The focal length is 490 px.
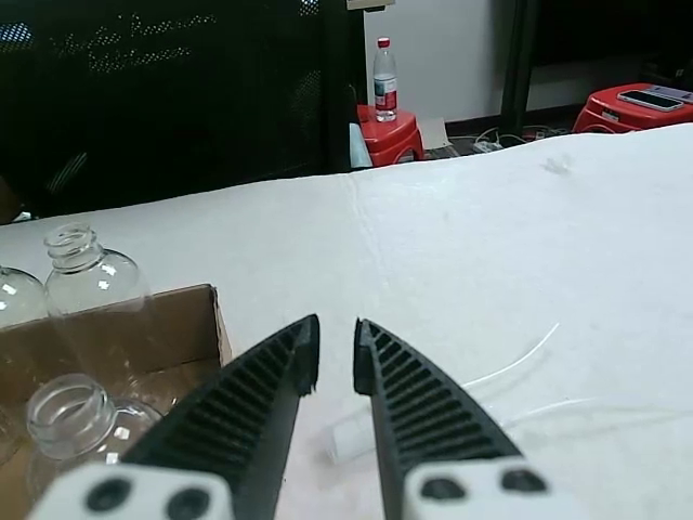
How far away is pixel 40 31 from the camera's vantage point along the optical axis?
1.413 ft

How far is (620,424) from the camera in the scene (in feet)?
0.772

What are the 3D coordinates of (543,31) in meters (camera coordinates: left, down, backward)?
(-0.714, -0.872, -1.872)

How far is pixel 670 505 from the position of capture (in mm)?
203

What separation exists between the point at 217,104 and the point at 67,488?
0.522 metres

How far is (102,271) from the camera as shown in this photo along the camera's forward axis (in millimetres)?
204

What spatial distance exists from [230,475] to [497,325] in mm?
239

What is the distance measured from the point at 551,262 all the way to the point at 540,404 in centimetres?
12.3

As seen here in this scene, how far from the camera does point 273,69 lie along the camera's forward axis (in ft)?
1.723

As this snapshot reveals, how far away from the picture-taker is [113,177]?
583 millimetres

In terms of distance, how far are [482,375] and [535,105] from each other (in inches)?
85.80

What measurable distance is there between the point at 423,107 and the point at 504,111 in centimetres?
34.2

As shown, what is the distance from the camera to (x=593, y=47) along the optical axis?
1.932 meters

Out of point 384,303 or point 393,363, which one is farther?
point 384,303

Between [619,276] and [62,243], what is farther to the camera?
[619,276]

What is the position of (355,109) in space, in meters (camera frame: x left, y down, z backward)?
(0.000, -0.194, -0.631)

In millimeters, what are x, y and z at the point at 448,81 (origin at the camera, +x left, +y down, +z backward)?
(-395, -759, -2082)

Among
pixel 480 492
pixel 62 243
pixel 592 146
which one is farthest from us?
pixel 592 146

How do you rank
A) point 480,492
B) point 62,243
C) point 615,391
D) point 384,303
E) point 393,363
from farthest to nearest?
point 384,303, point 615,391, point 62,243, point 393,363, point 480,492

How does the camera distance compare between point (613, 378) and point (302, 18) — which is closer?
point (613, 378)

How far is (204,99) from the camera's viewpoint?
52.8cm

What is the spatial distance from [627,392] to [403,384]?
19.4 cm

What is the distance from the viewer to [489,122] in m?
2.222
